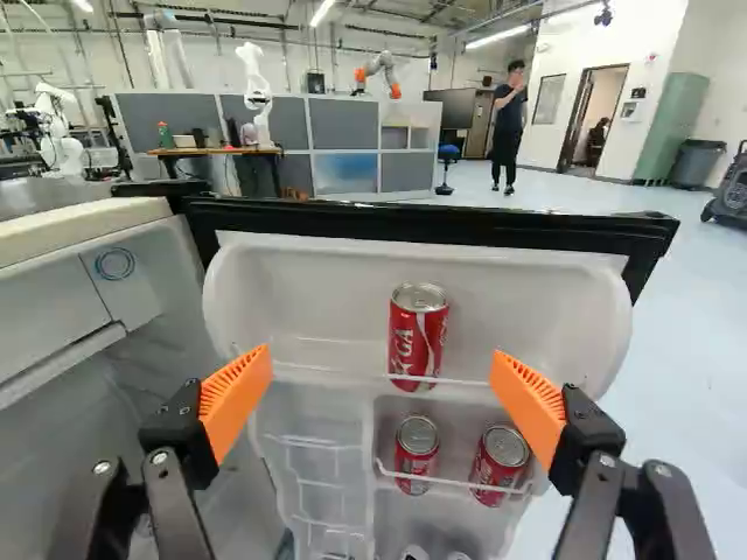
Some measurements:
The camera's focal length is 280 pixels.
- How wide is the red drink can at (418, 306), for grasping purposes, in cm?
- 5.2 cm or so.
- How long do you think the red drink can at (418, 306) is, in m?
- Probably 0.091 m.
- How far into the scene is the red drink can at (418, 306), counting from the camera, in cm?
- The camera is 24.9 cm from the red drink can at (418, 306).
